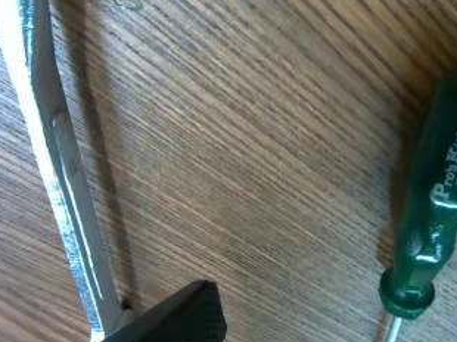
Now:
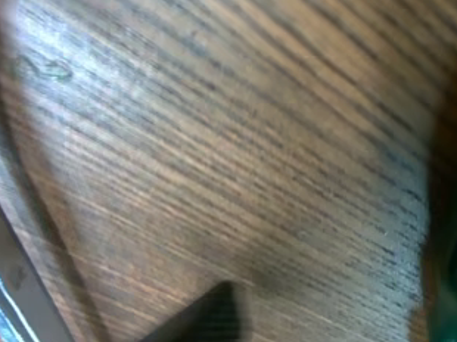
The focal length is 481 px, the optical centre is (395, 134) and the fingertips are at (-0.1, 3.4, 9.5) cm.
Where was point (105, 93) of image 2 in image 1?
[164, 24]
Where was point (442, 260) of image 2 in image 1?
[410, 173]
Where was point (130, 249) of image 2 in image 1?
[160, 160]
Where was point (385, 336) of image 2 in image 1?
[357, 253]
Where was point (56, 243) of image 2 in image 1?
[99, 151]
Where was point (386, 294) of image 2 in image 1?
[362, 213]
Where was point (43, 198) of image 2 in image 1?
[98, 109]
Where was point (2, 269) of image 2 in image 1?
[65, 157]
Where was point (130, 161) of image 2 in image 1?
[173, 81]
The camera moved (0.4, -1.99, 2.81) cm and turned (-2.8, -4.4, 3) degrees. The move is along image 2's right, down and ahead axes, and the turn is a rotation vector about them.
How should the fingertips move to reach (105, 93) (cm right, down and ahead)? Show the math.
In image 1: (164, 24)
Lens distortion: small
Corrected for the turn = (164, 24) rotated by (2.8, 4.4, -3) degrees = (200, 14)
Shift in x = 200 - 105 = 95 px
Pixels from centre = 200 - 395 = -195 px
Depth = (focal length * move right - pixels from centre * move ahead) / shift = (481 * 0.4 - (-195) * 2.81) / 95 = (192.4 - (-547.95)) / 95 = 740.35 / 95 = 7.8 cm
Right of the camera = (x - centre x) * depth / focal length = (105 - 395) * 7.8 / 481 = -4.7 cm
Down from the camera = (y - centre y) * depth / focal length = (93 - 134) * 7.8 / 481 = -0.7 cm
Offset = (right, down, depth) - fingertips = (-4.7, -0.7, 7.8) - (-0.1, 3.4, 9.5) = (-4.6, -4.1, -1.7) cm
Between the fingers? no
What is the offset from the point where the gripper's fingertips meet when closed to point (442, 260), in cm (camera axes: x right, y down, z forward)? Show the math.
In image 1: (410, 173)
Lens distortion: small
Corrected for the turn = (410, 173) rotated by (2.8, 4.4, -3) degrees = (448, 148)
Shift in y = 148 - 260 = -112 px
Pixels from centre = 148 - 134 = 14 px
Depth = (focal length * move down - pixels from centre * move ahead) / shift = (481 * (-1.99) - 14 * 2.81) / (-112) = (-957.19 - 39.34) / (-112) = -996.53 / (-112) = 8.9 cm
Right of the camera = (x - centre x) * depth / focal length = (442 - 395) * 8.9 / 481 = 0.9 cm
Down from the camera = (y - centre y) * depth / focal length = (260 - 134) * 8.9 / 481 = 2.3 cm
Offset = (right, down, depth) - fingertips = (0.9, 2.3, 8.9) - (-0.1, 3.4, 9.5) = (1.0, -1.1, -0.6) cm
Between the fingers? maybe
